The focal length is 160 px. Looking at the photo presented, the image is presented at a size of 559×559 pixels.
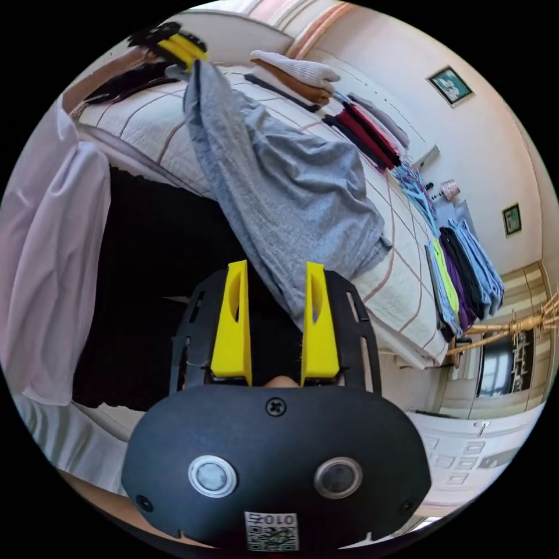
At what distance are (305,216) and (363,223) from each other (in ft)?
0.524

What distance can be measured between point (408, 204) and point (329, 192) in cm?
68.2

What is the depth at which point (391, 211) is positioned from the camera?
455 mm

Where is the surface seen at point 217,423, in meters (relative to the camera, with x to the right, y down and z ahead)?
(-0.020, 0.045, 0.040)

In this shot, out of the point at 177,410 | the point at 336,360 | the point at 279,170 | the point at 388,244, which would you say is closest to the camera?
the point at 177,410

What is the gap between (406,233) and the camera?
471 mm

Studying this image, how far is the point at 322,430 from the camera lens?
0.039m

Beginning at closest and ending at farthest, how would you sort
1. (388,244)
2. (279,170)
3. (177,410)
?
(177,410), (279,170), (388,244)

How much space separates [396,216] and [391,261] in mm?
242

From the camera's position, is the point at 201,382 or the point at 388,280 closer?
the point at 201,382

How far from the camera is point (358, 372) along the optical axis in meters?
0.061

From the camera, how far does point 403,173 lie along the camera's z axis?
701 mm

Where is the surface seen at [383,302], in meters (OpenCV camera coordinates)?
(0.272, 0.042, 0.380)

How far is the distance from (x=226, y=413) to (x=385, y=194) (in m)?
0.722

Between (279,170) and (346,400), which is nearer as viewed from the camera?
(346,400)

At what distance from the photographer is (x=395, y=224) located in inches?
17.25

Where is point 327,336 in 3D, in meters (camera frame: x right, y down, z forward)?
(0.023, 0.024, 0.074)

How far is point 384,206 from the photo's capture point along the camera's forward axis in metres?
0.439

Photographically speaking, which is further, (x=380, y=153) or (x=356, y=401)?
(x=380, y=153)

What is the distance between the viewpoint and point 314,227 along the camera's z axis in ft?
0.969

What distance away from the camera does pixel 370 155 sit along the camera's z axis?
1.655 ft

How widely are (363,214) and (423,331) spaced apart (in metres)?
0.446

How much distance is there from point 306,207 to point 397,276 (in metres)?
0.304
